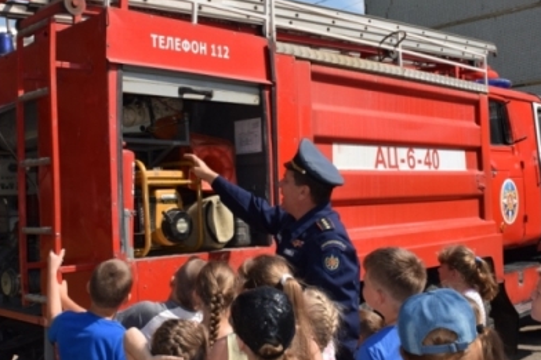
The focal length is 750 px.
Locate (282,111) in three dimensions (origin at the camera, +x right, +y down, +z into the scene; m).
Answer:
(0.07, -0.42, 4.54)

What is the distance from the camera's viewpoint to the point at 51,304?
11.6ft

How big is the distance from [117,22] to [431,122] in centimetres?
303

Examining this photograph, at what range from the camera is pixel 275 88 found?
4.52 m

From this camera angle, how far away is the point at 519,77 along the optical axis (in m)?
13.7

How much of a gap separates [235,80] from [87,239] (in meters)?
1.25

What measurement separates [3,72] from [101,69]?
3.11ft

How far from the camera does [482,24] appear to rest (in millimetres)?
14331

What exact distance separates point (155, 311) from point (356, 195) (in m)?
2.07

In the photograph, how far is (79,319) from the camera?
3.07 m

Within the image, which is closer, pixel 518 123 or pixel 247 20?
pixel 247 20

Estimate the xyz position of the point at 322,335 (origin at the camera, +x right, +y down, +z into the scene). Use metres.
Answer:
(0.19, 0.56, 2.68)

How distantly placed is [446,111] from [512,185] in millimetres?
1463

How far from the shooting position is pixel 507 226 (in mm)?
7071

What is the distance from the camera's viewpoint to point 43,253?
387 centimetres

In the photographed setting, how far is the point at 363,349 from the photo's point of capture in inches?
104

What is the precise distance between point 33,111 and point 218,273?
2211 mm

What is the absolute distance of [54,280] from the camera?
358cm

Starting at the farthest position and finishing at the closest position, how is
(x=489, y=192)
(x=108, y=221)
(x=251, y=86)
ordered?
1. (x=489, y=192)
2. (x=251, y=86)
3. (x=108, y=221)

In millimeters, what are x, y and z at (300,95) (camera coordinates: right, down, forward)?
(188, -532, 4702)

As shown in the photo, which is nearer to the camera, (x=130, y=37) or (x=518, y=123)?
(x=130, y=37)

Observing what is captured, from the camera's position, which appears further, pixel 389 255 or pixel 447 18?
pixel 447 18

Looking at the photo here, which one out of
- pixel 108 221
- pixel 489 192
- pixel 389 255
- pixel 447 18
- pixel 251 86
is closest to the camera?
pixel 389 255
